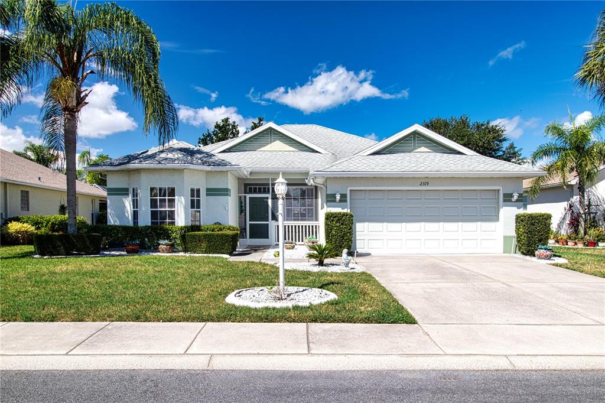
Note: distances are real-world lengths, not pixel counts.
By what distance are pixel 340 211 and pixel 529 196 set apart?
51.2 ft

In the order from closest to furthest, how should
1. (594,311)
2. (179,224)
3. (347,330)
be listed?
(347,330), (594,311), (179,224)

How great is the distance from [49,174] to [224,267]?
19217 mm

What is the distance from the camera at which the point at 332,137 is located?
21.8 meters

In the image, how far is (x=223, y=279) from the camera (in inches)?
326

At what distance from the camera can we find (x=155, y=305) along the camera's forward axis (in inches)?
244

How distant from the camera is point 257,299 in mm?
6547

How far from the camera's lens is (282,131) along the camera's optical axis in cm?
1792

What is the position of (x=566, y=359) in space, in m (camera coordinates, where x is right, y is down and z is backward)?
(3.20, 1.91, -4.29)

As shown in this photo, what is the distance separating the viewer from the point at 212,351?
443cm

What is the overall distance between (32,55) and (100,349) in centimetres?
1102

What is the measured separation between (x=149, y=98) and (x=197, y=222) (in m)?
4.92

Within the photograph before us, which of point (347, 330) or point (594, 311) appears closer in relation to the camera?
point (347, 330)

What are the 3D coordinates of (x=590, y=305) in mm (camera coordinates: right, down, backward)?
(5302, 1909, -6520)

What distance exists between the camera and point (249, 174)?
15664 mm

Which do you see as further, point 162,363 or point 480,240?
point 480,240

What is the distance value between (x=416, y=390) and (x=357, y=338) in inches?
51.9

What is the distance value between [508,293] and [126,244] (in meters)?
11.9

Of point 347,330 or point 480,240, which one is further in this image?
point 480,240

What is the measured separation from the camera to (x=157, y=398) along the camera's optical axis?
11.3 feet

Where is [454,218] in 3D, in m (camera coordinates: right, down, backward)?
(5.61, 0.65, -13.12)

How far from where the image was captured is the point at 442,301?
6793 mm

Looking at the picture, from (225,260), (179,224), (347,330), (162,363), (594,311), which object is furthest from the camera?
(179,224)
